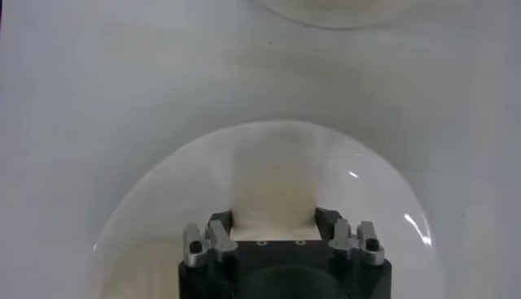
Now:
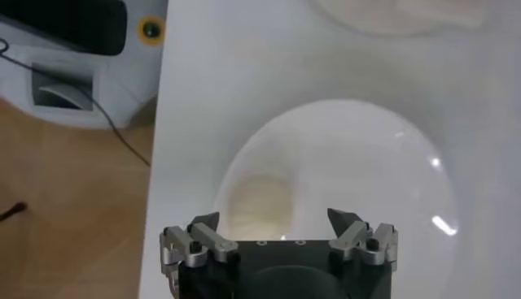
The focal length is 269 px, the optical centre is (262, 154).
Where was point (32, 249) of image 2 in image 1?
out of view
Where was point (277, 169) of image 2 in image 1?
[184, 225]
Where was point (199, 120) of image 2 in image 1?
[64, 158]
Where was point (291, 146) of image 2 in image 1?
[201, 191]
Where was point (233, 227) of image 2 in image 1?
out of view
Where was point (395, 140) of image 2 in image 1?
[353, 173]
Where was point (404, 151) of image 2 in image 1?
[366, 188]
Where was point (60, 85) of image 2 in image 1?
out of view
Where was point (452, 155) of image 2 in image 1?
[432, 186]
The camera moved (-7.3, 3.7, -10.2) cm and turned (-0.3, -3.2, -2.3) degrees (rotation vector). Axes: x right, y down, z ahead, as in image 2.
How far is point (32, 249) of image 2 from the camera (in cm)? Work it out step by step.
In image 1: out of view, so can't triangulate
Depth by eye ≈ 101.5 cm
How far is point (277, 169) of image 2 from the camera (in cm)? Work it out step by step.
In image 1: (184, 225)
Lens distortion: small
With the camera's turn undone = (184, 225) rotated by (0.3, 3.2, 2.3) degrees = (197, 220)
Disparity in x = 197 − 277 = -80 px
Pixels from centre = 197 − 262 = -65 px
Depth = (focal length × move right − pixels from centre × move ahead) / disparity = (269 × (-7.3) − (-65) × (-10.2)) / (-80) = (-1963.7 − 663) / (-80) = -2626.7 / (-80) = 32.8 cm
